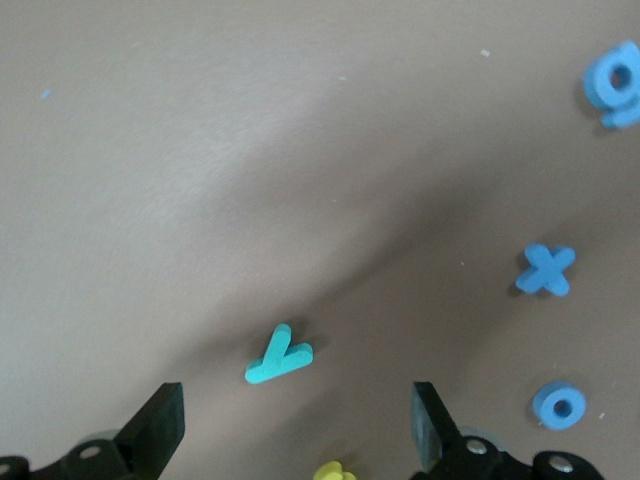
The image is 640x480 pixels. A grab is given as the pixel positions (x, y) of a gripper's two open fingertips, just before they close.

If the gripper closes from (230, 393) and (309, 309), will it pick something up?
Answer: Yes

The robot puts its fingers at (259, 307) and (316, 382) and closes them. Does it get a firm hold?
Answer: Yes

